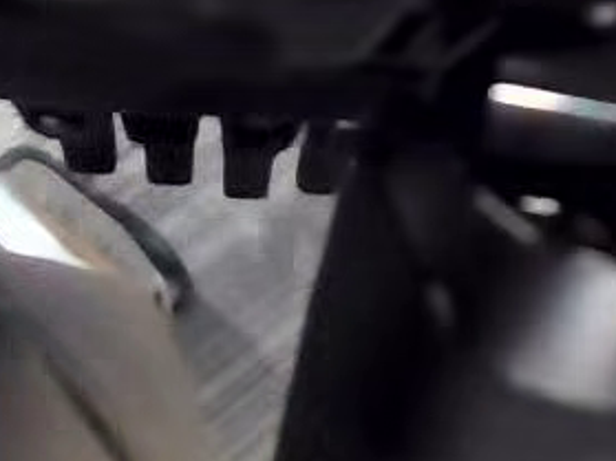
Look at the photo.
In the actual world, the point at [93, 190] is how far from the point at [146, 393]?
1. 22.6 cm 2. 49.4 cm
2
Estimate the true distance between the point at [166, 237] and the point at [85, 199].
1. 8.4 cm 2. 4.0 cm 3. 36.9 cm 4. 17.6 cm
1
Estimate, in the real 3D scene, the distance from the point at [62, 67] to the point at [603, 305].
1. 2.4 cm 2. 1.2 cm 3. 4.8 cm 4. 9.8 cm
3
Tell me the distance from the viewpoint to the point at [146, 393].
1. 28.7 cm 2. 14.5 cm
2
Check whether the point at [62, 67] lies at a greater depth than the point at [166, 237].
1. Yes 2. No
2
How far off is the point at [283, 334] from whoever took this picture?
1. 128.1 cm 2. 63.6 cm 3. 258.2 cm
2
